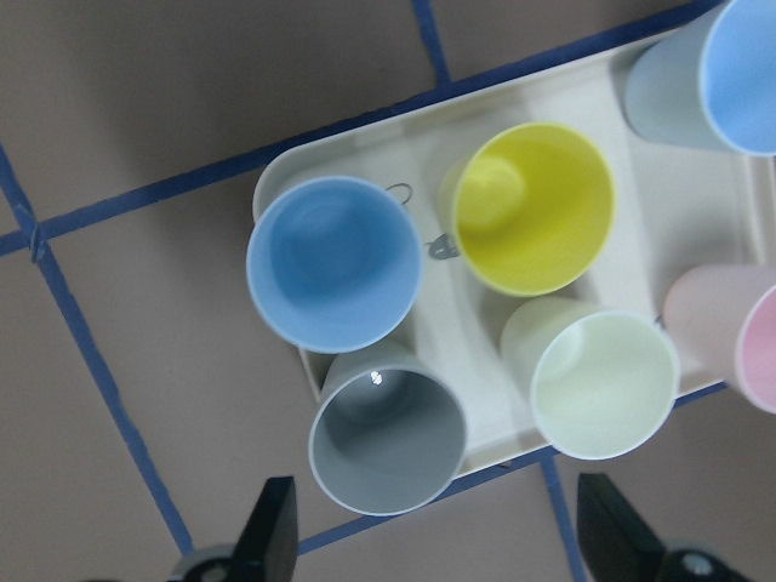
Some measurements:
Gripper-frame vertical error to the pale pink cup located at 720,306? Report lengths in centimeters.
Up: 3.5 cm.
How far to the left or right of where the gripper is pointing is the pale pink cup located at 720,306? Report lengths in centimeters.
Right: 16.2 cm.
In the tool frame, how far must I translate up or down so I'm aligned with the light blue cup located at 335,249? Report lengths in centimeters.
Up: 6.4 cm.
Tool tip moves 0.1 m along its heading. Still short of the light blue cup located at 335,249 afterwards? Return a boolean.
True
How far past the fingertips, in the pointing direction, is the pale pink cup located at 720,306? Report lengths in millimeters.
145 mm.
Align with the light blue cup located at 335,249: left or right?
Left.
